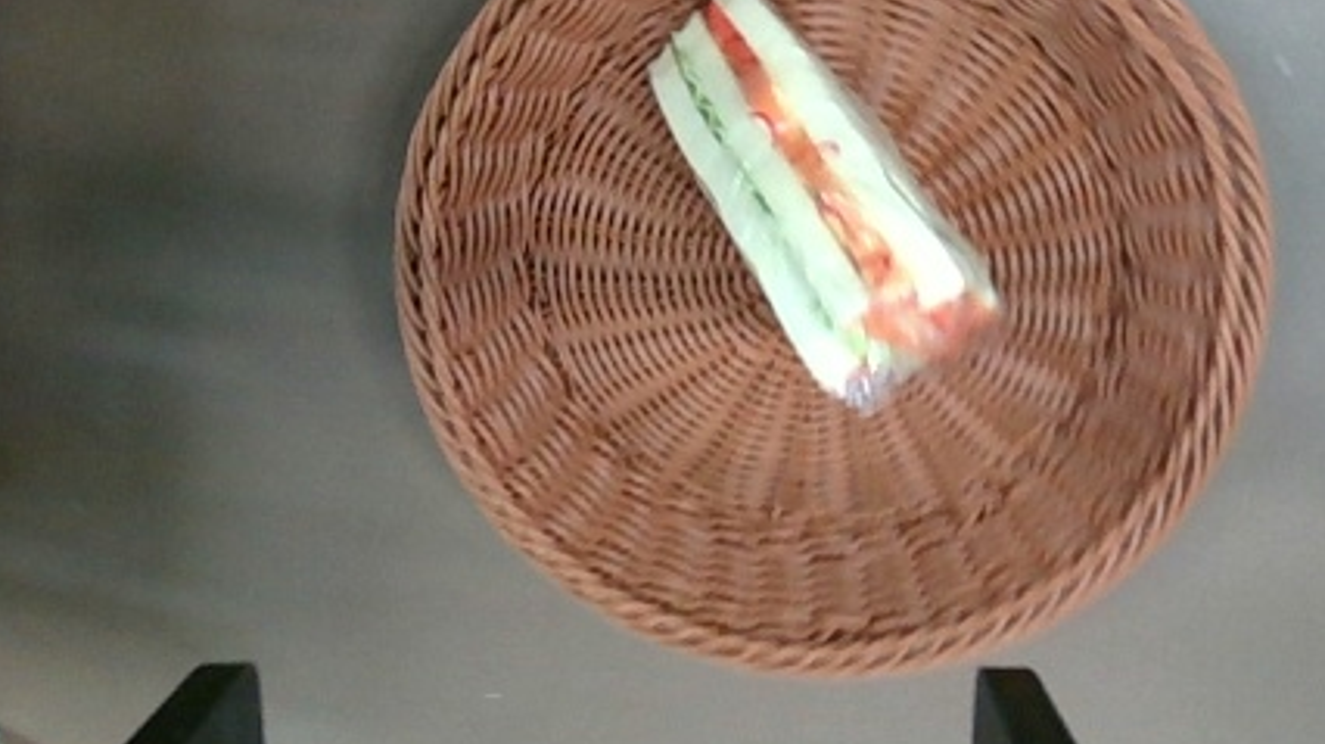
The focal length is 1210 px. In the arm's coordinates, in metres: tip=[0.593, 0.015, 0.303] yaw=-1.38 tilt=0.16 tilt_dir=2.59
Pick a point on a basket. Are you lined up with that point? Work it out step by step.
Basket: pixel (558, 378)
Going straight down, the gripper lands at: (746, 281)
Error right in the image ≈ -0.081 m
Error up in the image ≈ -0.066 m
Image right, in the arm's axes = (cos(yaw), sin(yaw)) = (cos(-1.38), sin(-1.38)) = (0.190, -0.982)
Image up, in the arm's axes = (-sin(yaw), cos(yaw)) = (0.982, 0.190)
Move = error right · image right + error up · image up = -0.081 · (0.190, -0.982) + (-0.066) · (0.982, 0.190) = (-0.080, 0.067) m
Goal = tip + move = (0.593, 0.015) + (-0.080, 0.067) = (0.513, 0.082) m
Distance to move = √((-0.080)² + 0.067²) = 0.104 m
Lined up (within 0.02 m)? 0.104 ≥ 0.02, so no
